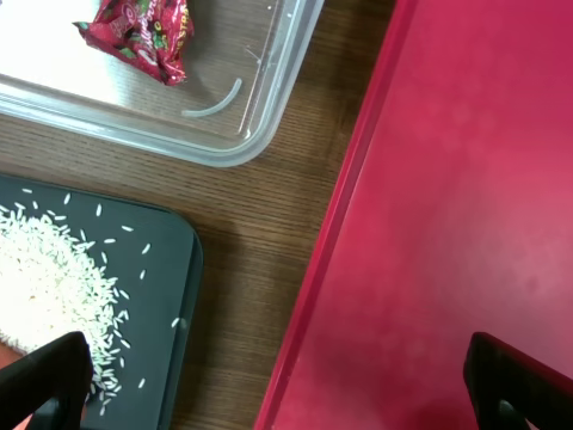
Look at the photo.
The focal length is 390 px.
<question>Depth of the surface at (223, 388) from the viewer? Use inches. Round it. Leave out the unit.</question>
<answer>10</answer>
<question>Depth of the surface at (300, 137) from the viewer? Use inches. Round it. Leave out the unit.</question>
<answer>9</answer>
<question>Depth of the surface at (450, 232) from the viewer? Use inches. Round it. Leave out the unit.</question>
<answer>10</answer>
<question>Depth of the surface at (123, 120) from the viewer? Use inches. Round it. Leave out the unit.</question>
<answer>9</answer>
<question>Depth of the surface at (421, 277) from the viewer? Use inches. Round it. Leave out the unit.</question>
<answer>10</answer>
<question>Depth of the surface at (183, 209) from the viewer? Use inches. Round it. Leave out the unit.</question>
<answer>9</answer>
